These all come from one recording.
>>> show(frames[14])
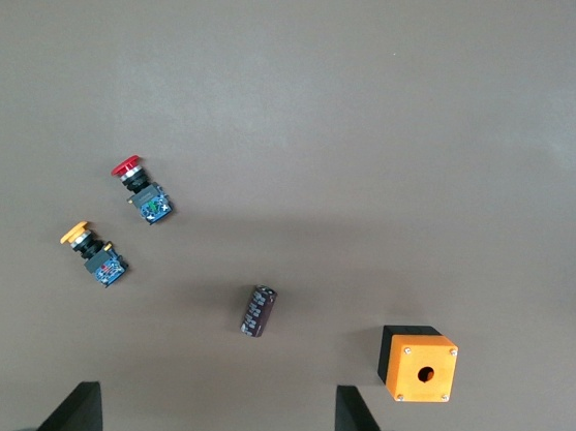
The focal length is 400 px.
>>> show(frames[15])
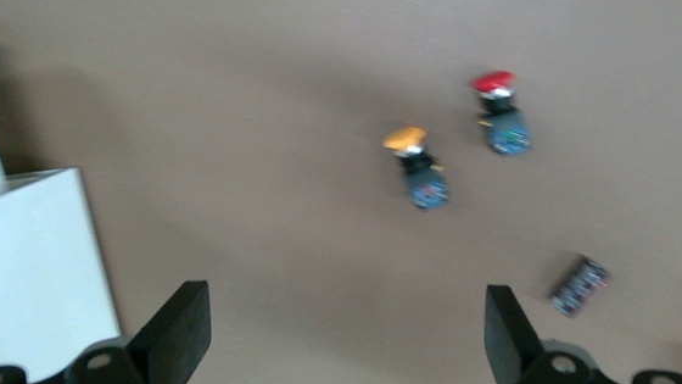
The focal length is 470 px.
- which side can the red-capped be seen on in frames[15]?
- right
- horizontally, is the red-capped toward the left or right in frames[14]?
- left
